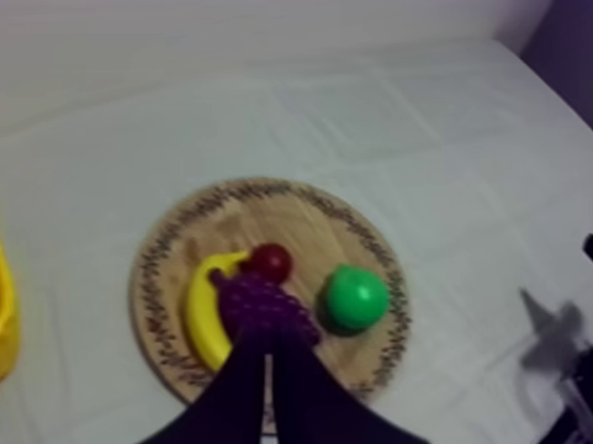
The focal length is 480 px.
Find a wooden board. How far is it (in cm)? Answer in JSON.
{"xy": [244, 212], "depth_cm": 60.2}
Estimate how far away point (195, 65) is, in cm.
72.2
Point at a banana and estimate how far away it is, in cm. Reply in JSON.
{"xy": [207, 333], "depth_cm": 46.5}
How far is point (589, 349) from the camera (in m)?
0.575
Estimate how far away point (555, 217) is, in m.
0.760
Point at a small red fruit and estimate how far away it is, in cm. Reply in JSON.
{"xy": [268, 263], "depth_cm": 51.8}
